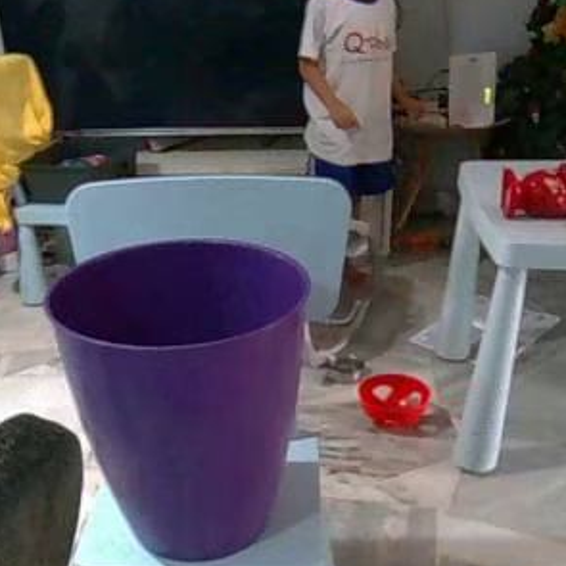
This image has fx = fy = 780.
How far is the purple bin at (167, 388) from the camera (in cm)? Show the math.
Actual size ≈ 37.5 cm
Edge pixels: (150, 549), (184, 240)
Size in pixels = √((184 − 150)² + (549 − 240)²) = 311 px
Distance from the camera = focal length × actual size ÷ size in pixels = 780 × 37.5 ÷ 311 = 94.1 cm
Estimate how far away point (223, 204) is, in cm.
103.0
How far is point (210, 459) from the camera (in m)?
0.84
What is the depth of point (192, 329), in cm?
99.7
